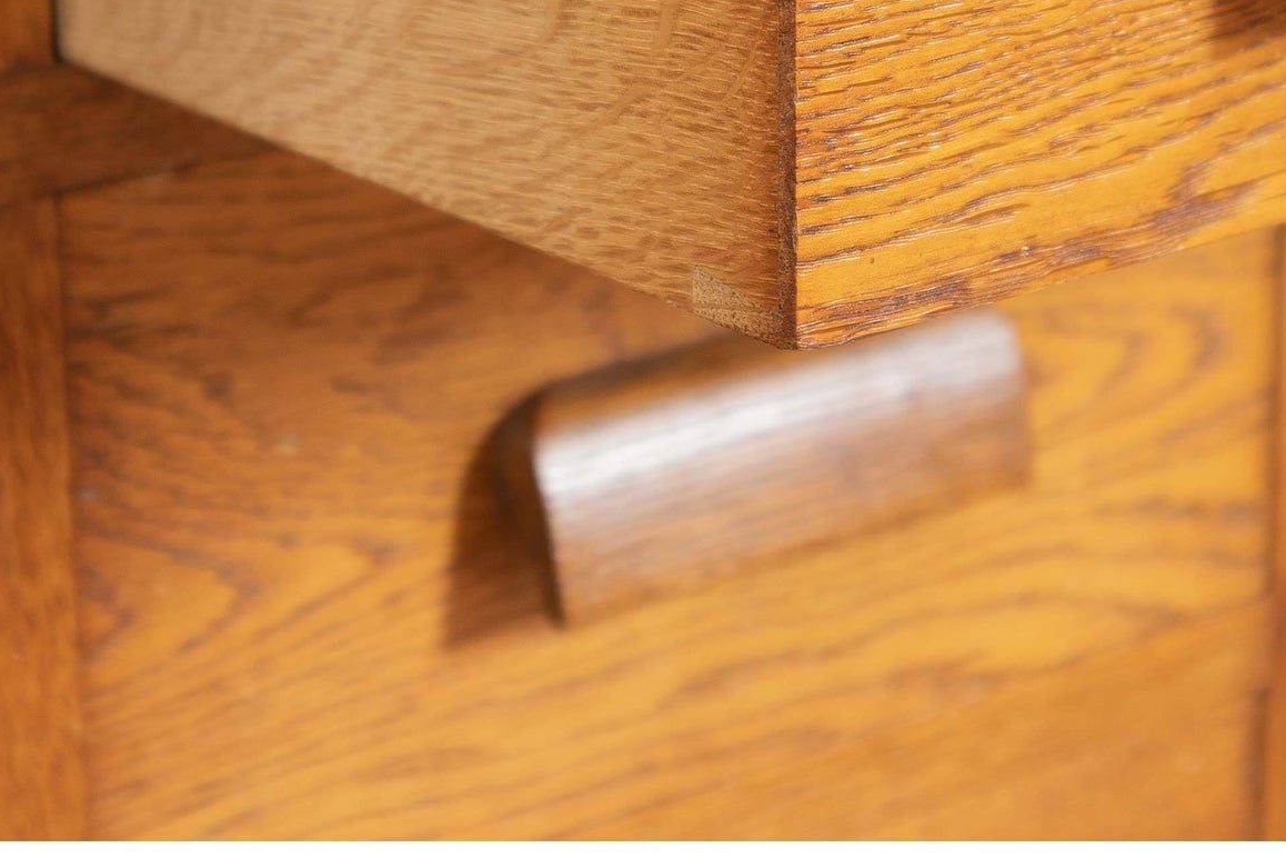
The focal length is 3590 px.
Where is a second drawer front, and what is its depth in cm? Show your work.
Position in the image: (650, 712)
Endpoints: (81, 490), (1266, 626)
Apparent span = √((1266 - 81)² + (626 - 490)²) = 1193 px
Physical span ≈ 30.0 cm
Distance from the camera = focal length × physical span / apparent span = 3590 × 30.0 / 1193 = 90.3 cm
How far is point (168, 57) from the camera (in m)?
0.77
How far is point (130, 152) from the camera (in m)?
0.82
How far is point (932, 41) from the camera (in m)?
0.63
